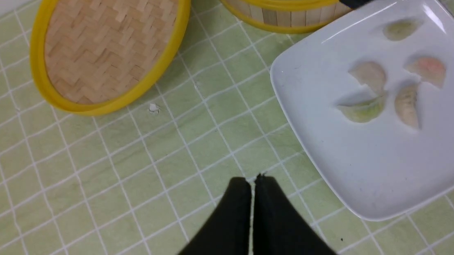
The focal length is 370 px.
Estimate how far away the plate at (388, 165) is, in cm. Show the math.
True size ~ 23.8 cm
Opposite edges: (347, 14), (448, 190)
Size in pixels = sqrt((448 - 347)**2 + (190 - 14)**2) = 203 px
Depth = focal length * true size / size in pixels = 370 * 23.8 / 203 = 43.4 cm
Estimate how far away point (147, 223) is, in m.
0.455
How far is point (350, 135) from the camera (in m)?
0.445
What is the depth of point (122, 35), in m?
0.506
